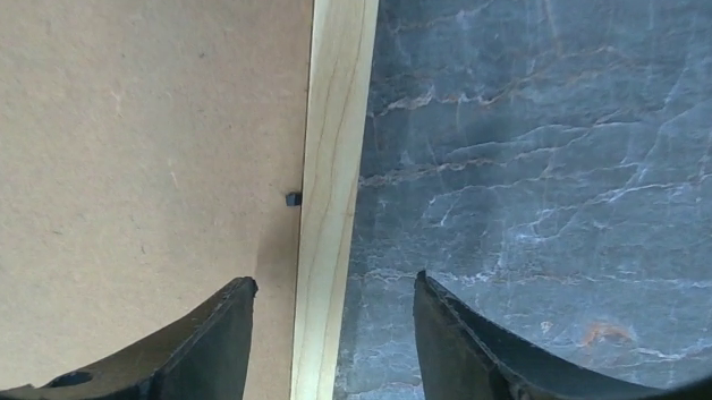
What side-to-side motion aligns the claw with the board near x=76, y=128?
To line the gripper up with the board near x=76, y=128, it needs to move 74 millimeters left.
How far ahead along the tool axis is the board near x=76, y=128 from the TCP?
Counting only the direction the gripper points, the board near x=76, y=128 is ahead of the jaw tips by 31 millimeters.
